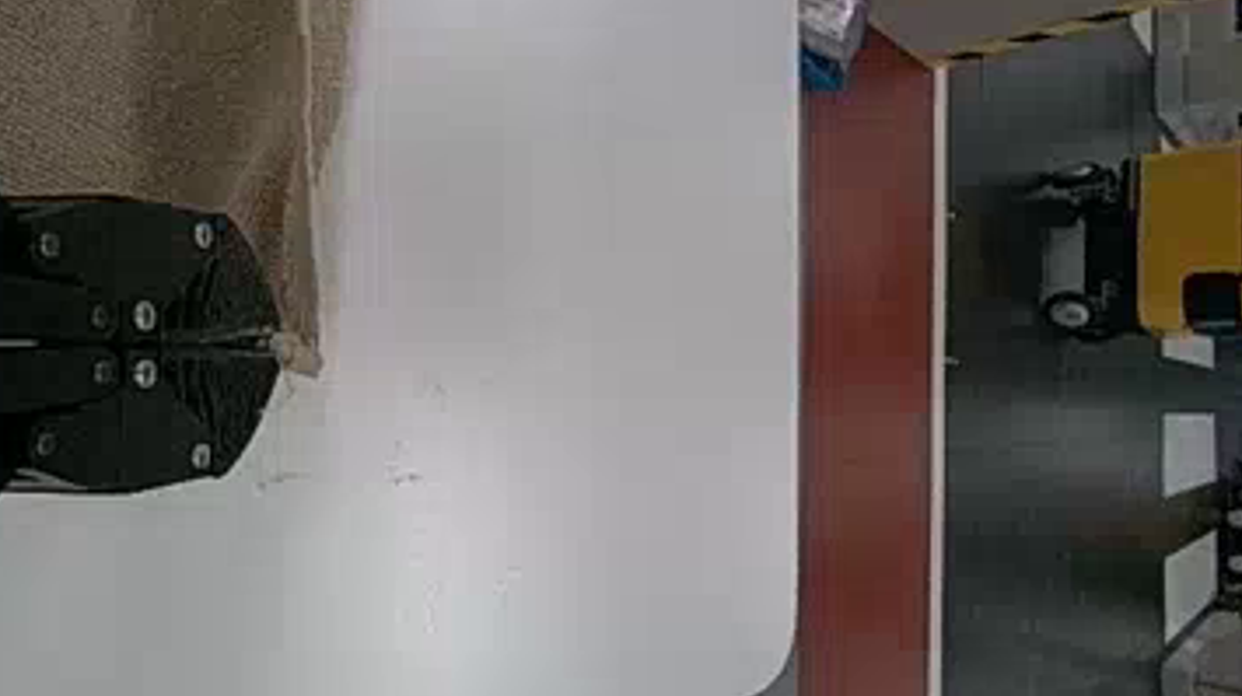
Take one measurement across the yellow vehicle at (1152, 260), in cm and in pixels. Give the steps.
Real span ≈ 74.1 cm
Opposite edges: (1148, 156), (1156, 334)
Span in pixels = √((1156 − 1148)² + (334 − 156)²) = 178 px
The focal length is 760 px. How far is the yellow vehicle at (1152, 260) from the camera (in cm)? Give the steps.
Depth = focal length × real span ÷ span in pixels = 760 × 74.1 ÷ 178 = 316.4 cm
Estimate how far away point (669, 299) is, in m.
0.381
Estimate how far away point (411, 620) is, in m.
0.281
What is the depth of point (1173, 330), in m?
3.111
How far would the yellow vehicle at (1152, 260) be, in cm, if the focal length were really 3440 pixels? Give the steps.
Depth = focal length × real span ÷ span in pixels = 3440 × 74.1 ÷ 178 = 1432.0 cm
